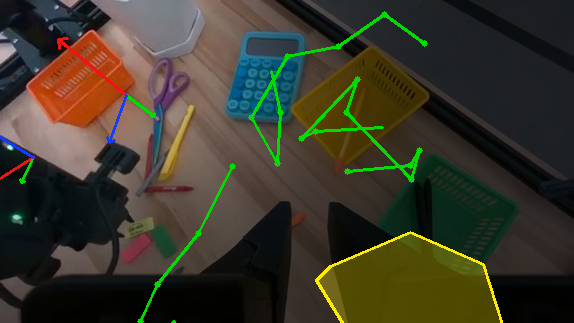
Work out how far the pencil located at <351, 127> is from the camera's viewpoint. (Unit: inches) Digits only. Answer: 15.9
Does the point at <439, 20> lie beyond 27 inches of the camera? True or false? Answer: true
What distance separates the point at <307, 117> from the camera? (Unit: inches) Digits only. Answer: 17.1
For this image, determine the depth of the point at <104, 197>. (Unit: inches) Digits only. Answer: 12.2
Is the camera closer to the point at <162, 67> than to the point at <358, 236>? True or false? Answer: false
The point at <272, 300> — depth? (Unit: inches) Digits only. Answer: 2.4
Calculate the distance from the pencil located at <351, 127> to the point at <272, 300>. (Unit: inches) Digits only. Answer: 14.4
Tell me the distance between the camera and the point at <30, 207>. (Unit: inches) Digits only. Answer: 10.4
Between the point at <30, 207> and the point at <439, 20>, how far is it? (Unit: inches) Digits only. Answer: 67.7
